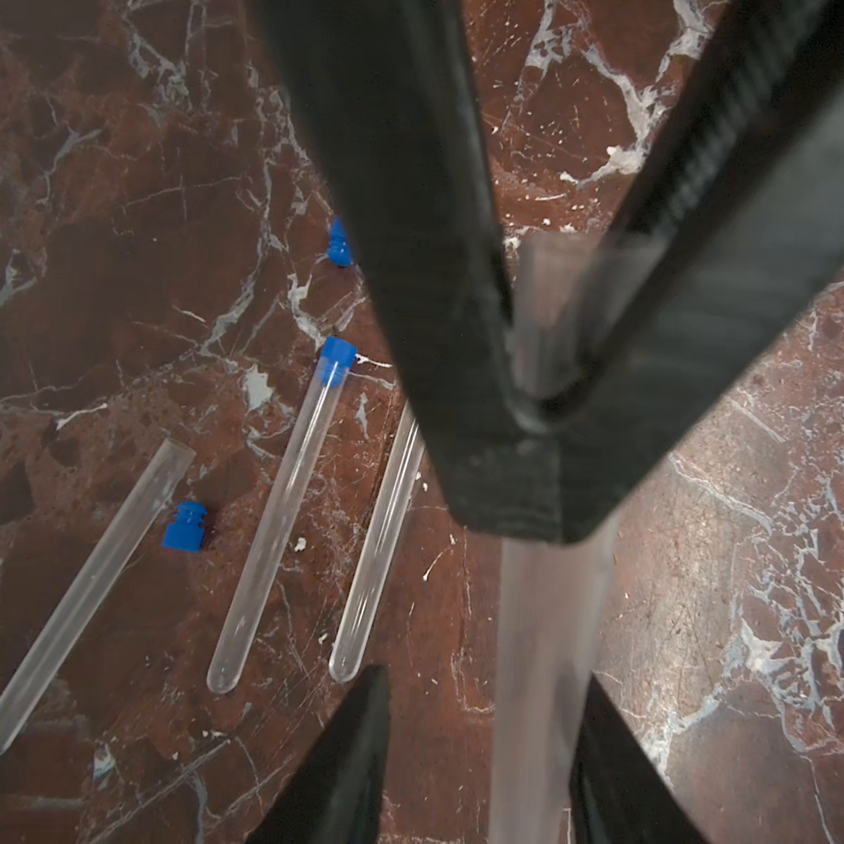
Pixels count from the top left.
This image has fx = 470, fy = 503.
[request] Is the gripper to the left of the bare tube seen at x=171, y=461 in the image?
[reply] Nope
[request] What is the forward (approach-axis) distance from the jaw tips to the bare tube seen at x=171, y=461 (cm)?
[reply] The bare tube seen at x=171, y=461 is 13.2 cm ahead.
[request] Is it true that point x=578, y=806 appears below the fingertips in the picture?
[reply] Yep.
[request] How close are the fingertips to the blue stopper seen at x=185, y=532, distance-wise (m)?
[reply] roughly 0.183 m
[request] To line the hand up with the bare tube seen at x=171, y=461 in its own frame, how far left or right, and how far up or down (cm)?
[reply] You'd move 14.7 cm left and 3.2 cm down.
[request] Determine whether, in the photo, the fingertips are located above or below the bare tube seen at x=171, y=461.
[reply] The fingertips appear below the bare tube seen at x=171, y=461 in the photo.
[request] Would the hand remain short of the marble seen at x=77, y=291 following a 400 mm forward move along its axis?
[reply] Nope
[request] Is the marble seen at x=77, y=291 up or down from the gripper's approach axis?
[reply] You'd move up.
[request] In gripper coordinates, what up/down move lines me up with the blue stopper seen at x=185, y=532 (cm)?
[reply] Shift 5.5 cm down.
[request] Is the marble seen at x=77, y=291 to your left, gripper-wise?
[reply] Yep
